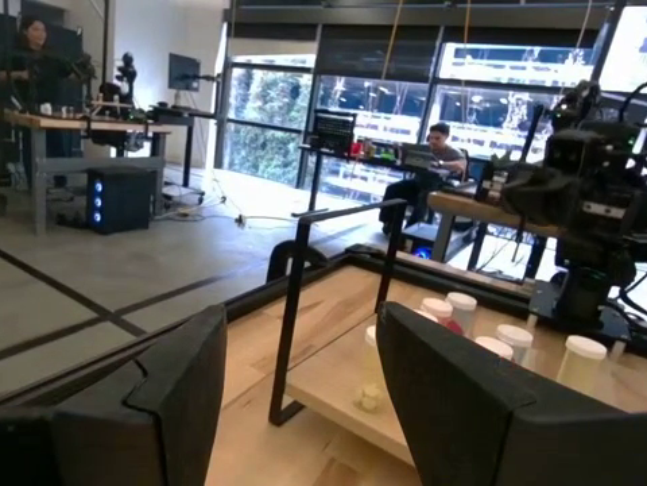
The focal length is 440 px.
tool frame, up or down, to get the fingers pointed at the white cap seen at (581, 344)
Down
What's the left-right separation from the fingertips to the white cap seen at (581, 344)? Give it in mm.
Right: 248 mm
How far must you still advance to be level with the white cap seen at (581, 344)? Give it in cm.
20.5 cm
